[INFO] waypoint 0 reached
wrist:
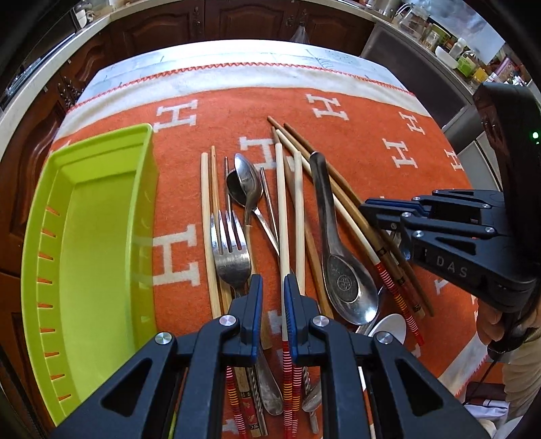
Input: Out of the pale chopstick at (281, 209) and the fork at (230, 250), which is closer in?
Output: the fork
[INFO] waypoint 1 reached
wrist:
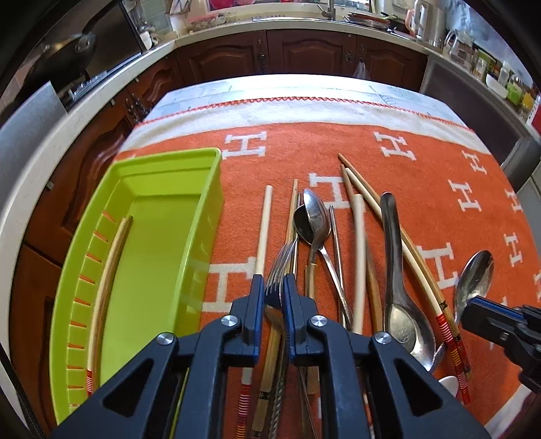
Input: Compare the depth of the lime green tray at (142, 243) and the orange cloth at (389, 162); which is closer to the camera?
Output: the lime green tray
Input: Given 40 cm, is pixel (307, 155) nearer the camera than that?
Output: yep
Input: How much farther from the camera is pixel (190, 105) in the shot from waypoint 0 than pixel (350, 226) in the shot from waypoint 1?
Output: 3.2 cm
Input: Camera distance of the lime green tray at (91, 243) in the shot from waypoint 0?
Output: 12.3 cm
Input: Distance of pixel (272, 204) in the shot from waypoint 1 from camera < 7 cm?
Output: nope
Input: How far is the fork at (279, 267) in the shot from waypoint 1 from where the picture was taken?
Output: 13.4 cm
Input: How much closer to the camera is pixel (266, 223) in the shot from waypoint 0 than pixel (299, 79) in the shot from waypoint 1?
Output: 15.9 cm
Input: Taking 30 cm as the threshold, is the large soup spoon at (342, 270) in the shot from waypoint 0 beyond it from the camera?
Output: nope
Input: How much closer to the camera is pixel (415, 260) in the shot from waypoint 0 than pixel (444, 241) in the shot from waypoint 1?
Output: 3.6 cm
